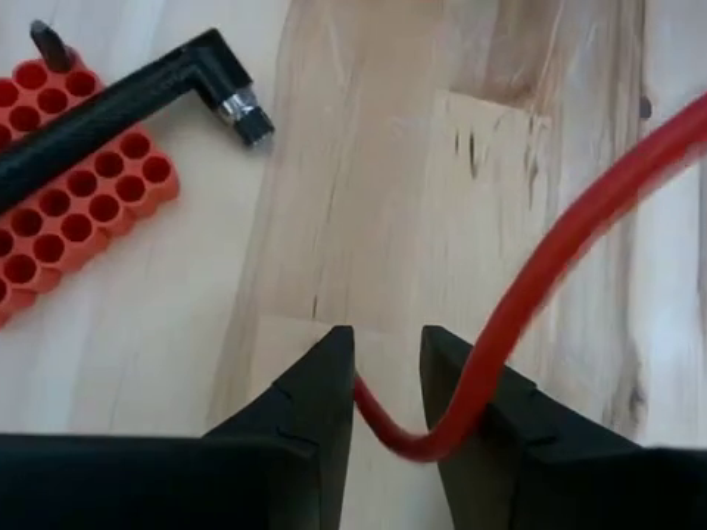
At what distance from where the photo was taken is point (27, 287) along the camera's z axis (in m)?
0.109

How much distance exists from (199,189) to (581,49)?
144 millimetres

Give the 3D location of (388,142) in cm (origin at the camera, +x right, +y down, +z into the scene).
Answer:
(1.1, -3.9, 15.1)

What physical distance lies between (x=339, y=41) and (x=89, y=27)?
0.074 metres

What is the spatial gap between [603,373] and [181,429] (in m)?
0.131

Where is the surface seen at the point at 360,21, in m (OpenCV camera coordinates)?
(0.002, -0.079, 0.156)

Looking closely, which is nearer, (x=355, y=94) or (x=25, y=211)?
(x=25, y=211)

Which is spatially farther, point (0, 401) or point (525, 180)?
point (525, 180)

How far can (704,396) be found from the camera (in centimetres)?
16.5

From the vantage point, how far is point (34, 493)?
34 millimetres

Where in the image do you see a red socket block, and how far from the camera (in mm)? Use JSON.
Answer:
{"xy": [53, 221], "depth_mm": 111}

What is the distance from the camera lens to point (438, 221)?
15.1cm

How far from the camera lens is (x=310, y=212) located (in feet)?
0.466

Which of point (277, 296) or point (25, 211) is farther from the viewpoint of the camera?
point (277, 296)

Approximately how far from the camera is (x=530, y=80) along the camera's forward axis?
16.8 cm

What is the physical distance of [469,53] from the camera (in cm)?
16.3

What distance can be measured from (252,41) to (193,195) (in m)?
0.052

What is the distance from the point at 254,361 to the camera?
0.132 metres

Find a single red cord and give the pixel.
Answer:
(597, 206)
